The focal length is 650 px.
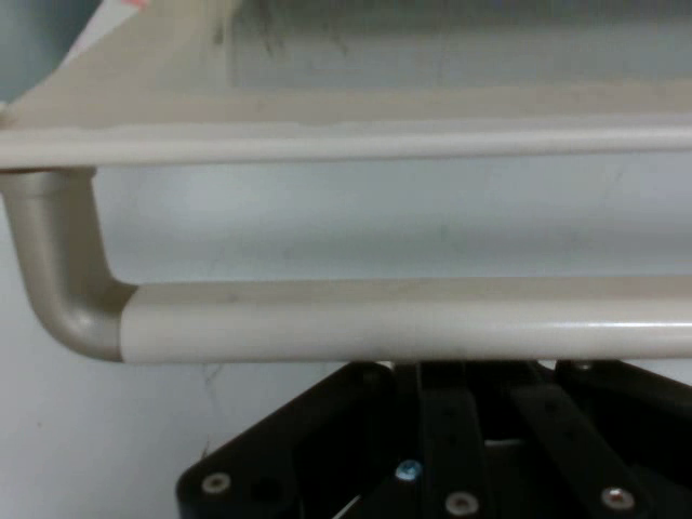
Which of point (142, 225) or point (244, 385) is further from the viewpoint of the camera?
point (142, 225)

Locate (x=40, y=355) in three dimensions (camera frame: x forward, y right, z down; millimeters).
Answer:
(316, -146, 46)

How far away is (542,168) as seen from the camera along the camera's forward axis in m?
0.33

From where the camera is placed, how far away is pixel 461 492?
0.10m

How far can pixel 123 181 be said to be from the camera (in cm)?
34.9

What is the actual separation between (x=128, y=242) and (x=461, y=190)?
17.1 cm

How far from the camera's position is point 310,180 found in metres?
0.34

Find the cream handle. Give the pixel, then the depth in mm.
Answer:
(400, 321), 132 mm

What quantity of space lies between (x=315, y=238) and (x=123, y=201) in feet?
0.34

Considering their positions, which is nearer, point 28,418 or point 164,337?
point 164,337

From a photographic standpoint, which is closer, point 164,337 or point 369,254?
point 164,337

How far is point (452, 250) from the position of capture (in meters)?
0.32

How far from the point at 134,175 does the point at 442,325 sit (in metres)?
0.26

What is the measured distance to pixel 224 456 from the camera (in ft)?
0.38

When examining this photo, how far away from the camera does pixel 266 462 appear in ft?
0.37

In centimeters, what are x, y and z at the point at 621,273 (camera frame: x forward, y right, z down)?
(31.0, 12.9, 0.7)

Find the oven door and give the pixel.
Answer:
(433, 65)

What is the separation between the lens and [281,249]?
32.7cm

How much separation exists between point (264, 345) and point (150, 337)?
0.02 metres
